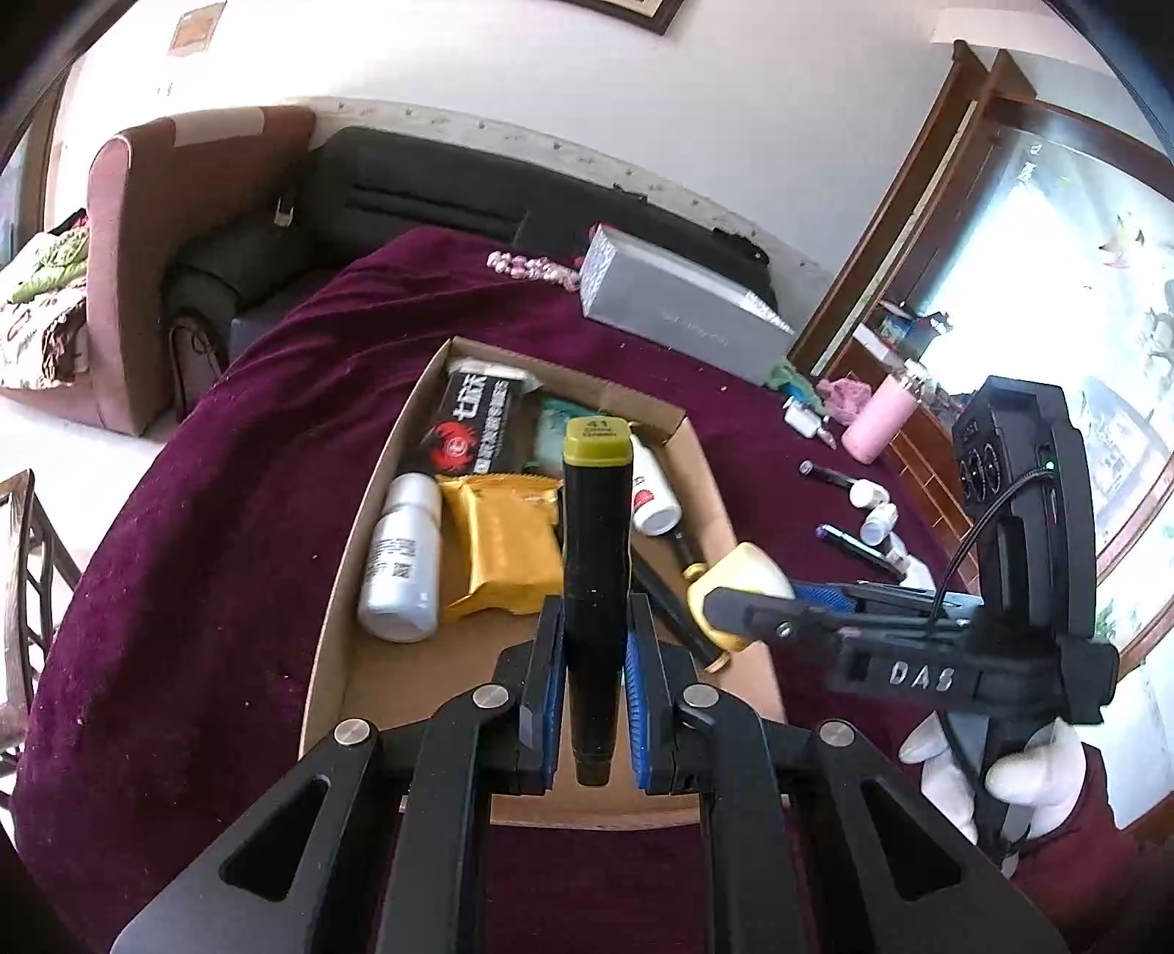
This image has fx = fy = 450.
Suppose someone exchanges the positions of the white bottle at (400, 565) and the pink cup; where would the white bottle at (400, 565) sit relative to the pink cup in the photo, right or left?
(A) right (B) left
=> (A) right
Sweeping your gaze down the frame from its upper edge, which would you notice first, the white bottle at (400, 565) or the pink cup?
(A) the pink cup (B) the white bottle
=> (A) the pink cup
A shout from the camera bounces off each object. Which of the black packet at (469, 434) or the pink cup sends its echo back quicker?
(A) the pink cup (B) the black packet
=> (B) the black packet
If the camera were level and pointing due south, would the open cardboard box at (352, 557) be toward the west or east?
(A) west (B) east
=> (B) east
